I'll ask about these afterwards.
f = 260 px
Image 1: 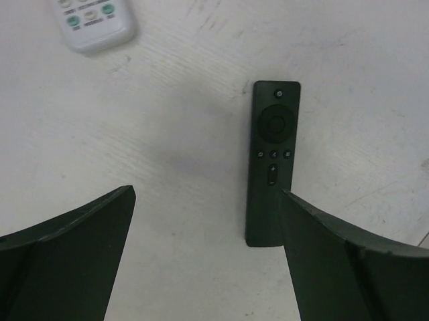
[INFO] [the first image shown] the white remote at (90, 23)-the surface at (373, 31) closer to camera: the white remote at (90, 23)
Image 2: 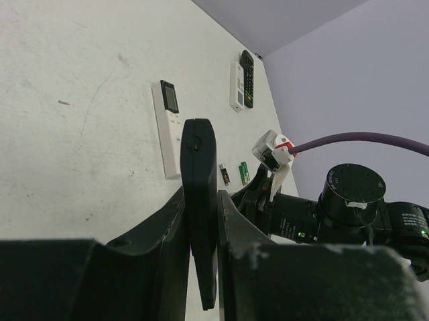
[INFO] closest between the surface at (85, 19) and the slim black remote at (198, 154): the slim black remote at (198, 154)
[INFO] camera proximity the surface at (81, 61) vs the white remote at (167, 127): the surface at (81, 61)
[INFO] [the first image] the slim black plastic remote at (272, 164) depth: 22.5 centimeters
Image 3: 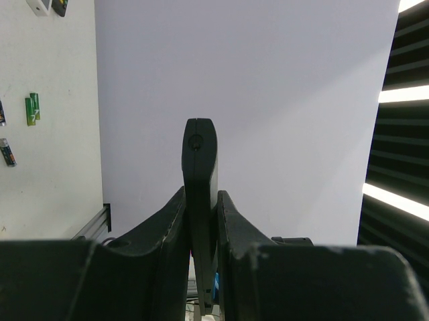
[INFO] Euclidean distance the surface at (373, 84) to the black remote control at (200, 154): 95.2 centimeters
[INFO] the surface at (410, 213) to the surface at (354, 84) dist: 152.0 centimeters
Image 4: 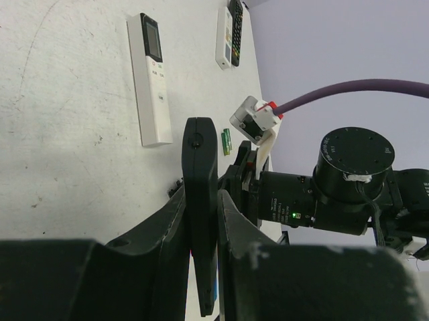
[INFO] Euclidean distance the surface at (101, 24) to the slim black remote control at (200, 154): 25.0 centimeters
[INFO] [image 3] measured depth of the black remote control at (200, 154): 9.9 centimeters
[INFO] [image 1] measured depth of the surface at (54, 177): 22.9 centimeters
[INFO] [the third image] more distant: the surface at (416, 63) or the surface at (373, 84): the surface at (416, 63)
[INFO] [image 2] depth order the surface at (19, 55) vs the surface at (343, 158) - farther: the surface at (343, 158)
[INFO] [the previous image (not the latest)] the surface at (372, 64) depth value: 83.7 centimeters
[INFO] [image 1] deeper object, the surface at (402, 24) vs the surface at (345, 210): the surface at (345, 210)
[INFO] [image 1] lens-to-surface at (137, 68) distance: 21.0 centimeters
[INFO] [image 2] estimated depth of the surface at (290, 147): 31.1 centimeters
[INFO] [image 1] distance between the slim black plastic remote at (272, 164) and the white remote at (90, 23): 17.4 centimeters
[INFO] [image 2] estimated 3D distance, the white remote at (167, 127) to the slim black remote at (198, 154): 30.2 centimeters
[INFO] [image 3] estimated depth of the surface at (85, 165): 64.9 centimeters
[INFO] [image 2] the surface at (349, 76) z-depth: 80.2 centimeters
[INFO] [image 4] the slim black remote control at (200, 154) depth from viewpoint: 9.8 centimeters
